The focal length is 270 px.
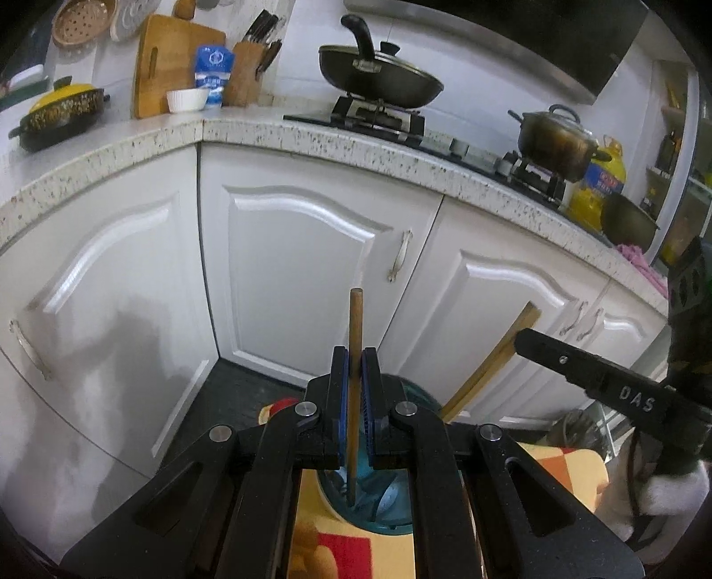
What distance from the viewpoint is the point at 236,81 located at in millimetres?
556

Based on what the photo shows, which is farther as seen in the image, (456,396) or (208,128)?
(208,128)

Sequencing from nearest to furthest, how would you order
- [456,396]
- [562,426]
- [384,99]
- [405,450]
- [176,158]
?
[405,450] < [456,396] < [176,158] < [384,99] < [562,426]

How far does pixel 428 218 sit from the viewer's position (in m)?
0.429

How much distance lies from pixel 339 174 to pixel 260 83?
0.565 m

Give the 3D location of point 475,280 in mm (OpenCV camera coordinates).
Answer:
(233, -20, 482)

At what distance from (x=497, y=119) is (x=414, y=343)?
80.7cm

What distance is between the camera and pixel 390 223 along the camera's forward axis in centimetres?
44.7

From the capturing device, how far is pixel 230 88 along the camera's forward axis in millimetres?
562

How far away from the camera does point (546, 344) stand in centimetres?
13.5

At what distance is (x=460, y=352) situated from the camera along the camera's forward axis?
60.3 cm

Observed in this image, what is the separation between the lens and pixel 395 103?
50.9cm

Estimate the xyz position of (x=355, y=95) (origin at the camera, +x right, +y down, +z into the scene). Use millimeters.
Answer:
(9, -498, 570)

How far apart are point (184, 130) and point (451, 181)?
16.76 inches

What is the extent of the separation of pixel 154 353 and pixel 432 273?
584mm

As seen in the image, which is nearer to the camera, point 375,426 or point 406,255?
point 375,426

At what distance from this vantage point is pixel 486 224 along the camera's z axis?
0.411 meters

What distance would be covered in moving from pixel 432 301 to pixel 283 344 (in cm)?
39.5

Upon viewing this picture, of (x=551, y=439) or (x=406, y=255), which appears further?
(x=551, y=439)

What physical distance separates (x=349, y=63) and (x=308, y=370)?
0.769 metres

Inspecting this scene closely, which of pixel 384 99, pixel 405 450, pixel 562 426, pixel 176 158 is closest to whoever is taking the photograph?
pixel 405 450

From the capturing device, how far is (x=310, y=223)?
1.552ft

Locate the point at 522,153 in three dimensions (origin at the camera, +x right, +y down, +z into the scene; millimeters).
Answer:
(453, -367, 559)
